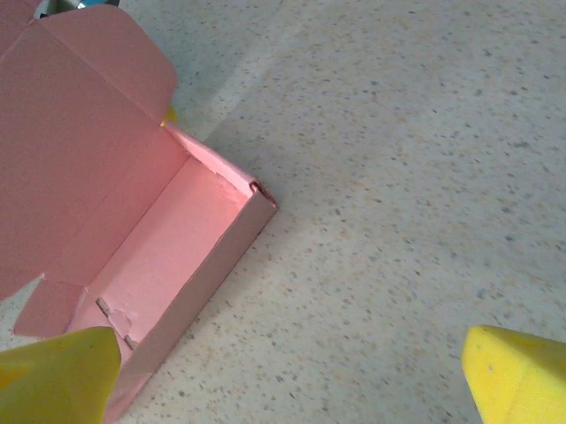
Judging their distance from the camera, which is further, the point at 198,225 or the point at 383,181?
the point at 198,225

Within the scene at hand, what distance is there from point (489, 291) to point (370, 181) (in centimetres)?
9.7

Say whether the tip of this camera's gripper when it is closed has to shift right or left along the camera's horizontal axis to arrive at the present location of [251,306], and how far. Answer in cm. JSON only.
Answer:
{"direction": "left", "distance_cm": 2.4}

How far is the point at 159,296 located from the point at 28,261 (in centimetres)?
9.0

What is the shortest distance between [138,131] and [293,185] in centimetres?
11.8

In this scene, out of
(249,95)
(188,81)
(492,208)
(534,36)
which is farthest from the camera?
(188,81)

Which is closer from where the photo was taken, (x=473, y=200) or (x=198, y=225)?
(x=473, y=200)

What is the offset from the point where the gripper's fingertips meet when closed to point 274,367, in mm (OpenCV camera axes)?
(-8, 62, 125)

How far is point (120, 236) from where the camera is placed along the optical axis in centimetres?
28.7

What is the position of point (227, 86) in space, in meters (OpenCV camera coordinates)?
(-0.051, -0.117, 0.312)

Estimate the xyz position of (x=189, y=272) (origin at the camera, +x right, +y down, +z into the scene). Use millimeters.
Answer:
(-72, 43, 262)

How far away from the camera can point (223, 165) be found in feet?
0.78

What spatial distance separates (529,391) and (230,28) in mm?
360

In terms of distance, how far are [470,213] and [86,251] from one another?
27.7 cm

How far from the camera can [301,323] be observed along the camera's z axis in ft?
0.73

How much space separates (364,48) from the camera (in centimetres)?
27.6

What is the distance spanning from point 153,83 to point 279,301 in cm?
17.5

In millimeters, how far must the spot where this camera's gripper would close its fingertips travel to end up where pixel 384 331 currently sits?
130

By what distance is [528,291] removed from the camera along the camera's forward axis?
0.613 feet

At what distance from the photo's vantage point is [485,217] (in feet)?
0.68

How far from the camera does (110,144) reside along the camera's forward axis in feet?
0.78

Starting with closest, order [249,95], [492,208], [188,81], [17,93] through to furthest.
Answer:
[17,93] → [492,208] → [249,95] → [188,81]

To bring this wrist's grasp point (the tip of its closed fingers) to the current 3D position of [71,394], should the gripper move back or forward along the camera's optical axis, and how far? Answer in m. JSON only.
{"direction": "back", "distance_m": 0.017}

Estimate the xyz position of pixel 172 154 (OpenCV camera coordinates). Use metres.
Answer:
(-0.092, -0.050, 0.282)

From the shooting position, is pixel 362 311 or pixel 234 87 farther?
pixel 234 87

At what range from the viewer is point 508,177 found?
0.685ft

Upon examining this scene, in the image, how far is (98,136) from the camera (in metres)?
0.23
